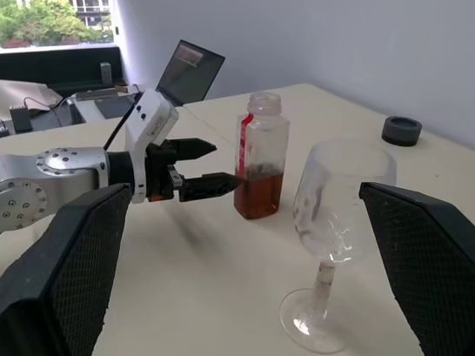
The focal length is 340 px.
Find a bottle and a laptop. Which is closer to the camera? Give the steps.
Bottle: pixel (263, 130), depth ≈ 37.2 cm
Laptop: pixel (193, 66), depth ≈ 98.0 cm
Comparison: 37.2 < 98.0
Closer to the camera: bottle
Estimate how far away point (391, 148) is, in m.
0.606
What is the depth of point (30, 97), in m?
1.482
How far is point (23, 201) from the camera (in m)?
0.286
